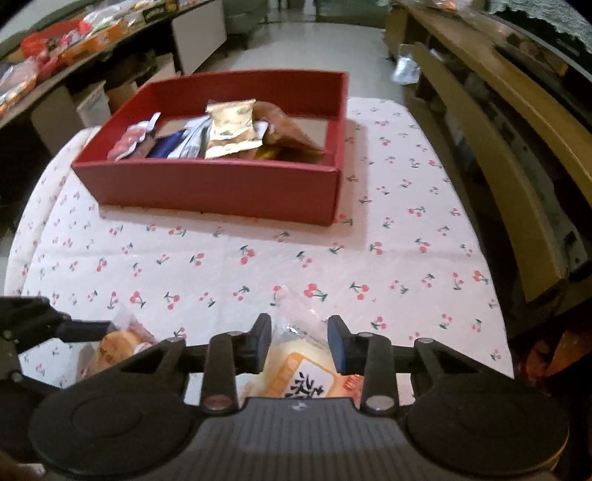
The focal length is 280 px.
Between the orange label at pixel (296, 365) and the surface at (218, 123), how much farther out is the latter? (Unit: inches) A rough figure will do.

2 in.

Estimate how far from the lens the red box at pixel (207, 185) is. (Unit: inches) A rough figure will do.

9 in.

Quick one: the surface at (94, 194) nearer the lens than the surface at (312, 322)? (yes/no)

No.

Find the real distance, not the image one, between the orange label at pixel (296, 365) and the red box at pixel (207, 185). (Unit: inches) A rough figure will do.

6 in.

How far does the surface at (437, 72) lie from the point of view of this shot? (Unit: inches) A rough figure will do.

17 in.

Compare the depth of the surface at (81, 219) and the surface at (224, 36). Which is farther?

The surface at (224, 36).

I need to know if the surface at (131, 135) is closer than 20 in to the camera. (yes/no)

Yes.

